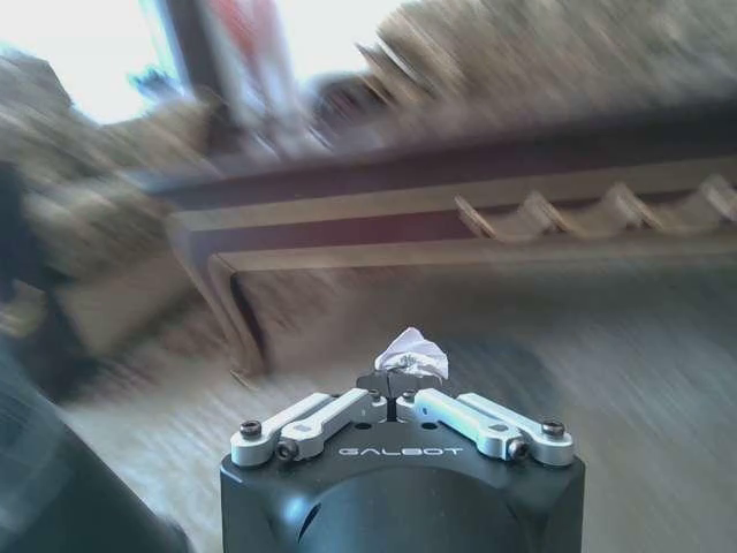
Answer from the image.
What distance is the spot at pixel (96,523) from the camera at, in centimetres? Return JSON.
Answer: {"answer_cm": 36.7}
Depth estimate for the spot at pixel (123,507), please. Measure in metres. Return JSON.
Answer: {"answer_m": 0.396}
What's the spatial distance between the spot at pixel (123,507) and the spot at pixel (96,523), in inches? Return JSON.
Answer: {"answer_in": 1.2}
